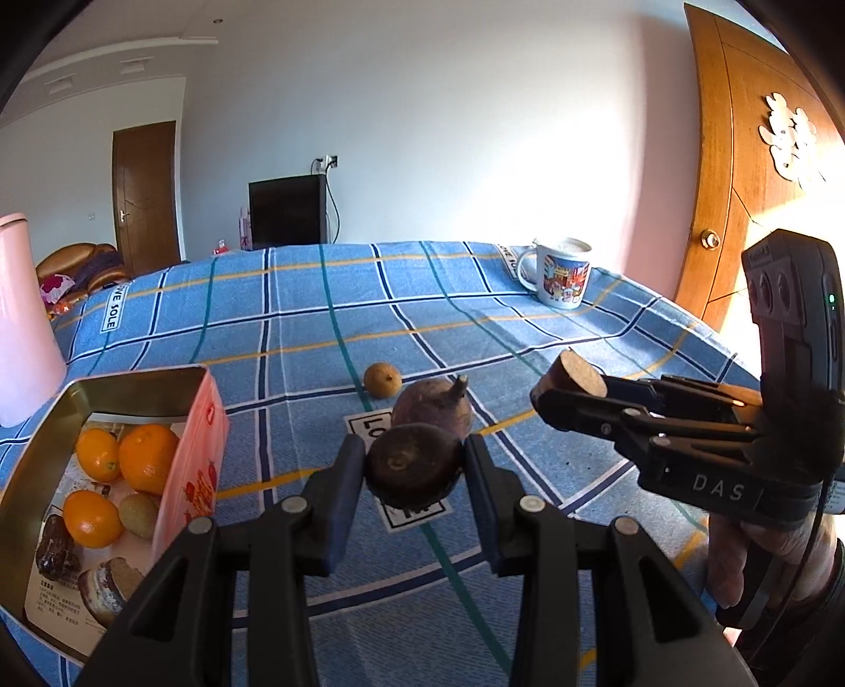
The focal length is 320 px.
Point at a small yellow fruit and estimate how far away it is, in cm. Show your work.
Position in the image: (383, 380)
Opposite edges: (369, 393), (395, 367)
Apparent span = sqrt((395 - 369)^2 + (393 - 367)^2) = 37 px
True span: about 2.7 cm
Distance = focal length * true span / apparent span = 320 * 2.7 / 37 = 23.4 cm
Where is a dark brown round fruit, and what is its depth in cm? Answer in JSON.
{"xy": [412, 466], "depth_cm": 10.9}
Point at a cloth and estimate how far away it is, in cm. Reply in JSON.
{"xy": [289, 327], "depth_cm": 33.5}
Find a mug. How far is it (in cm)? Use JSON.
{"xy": [564, 261], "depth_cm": 40.3}
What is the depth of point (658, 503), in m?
0.15
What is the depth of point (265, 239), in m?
1.79
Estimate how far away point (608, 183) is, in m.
0.85
